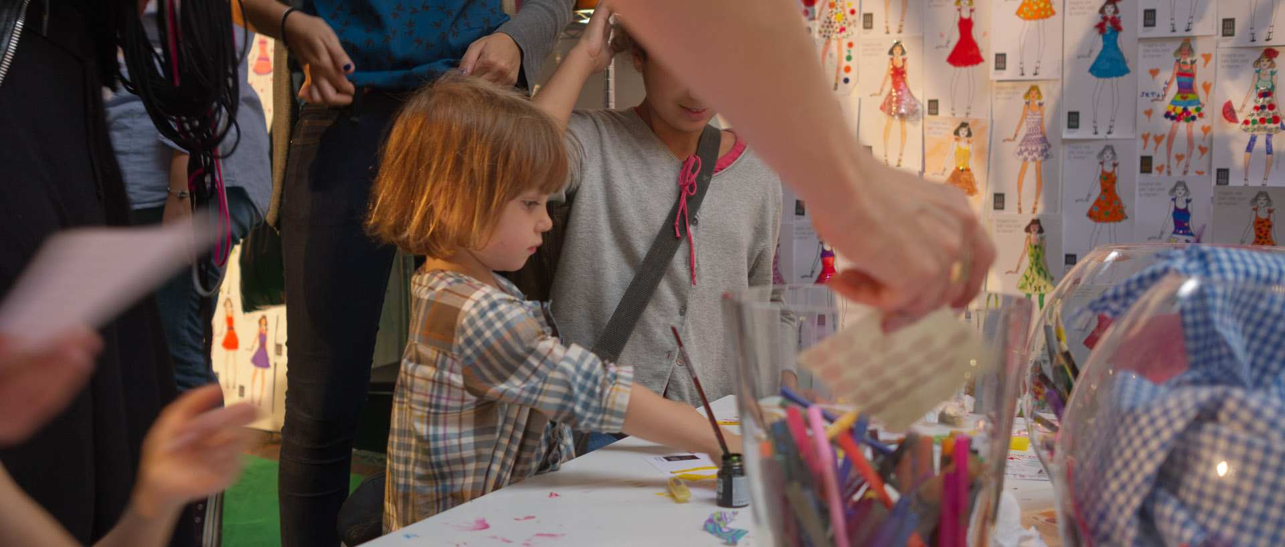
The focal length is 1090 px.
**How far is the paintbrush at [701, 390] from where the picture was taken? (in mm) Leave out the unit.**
1148

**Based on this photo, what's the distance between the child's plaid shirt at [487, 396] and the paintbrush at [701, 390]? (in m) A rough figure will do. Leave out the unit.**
0.28

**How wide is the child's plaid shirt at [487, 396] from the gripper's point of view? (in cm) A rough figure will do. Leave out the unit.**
29

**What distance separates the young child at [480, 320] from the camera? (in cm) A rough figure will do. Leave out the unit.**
129

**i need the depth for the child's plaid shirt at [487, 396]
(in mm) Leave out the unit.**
1289

